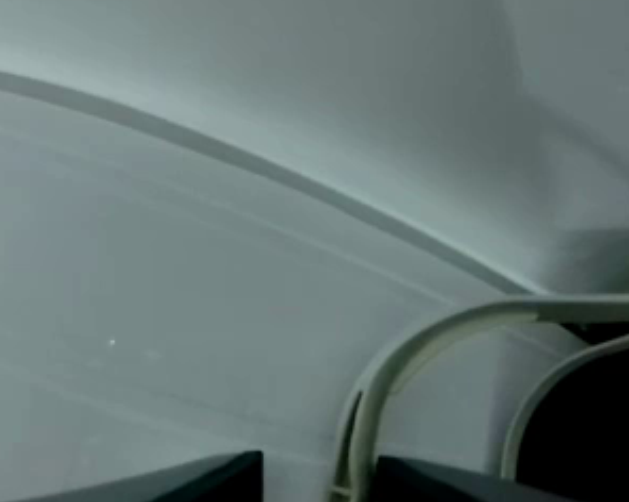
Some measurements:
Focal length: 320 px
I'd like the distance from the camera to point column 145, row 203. 138 millimeters
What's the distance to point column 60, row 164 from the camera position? 132 millimeters
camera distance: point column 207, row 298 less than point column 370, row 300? yes
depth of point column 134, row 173 141 millimeters
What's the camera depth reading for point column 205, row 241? 141 millimeters
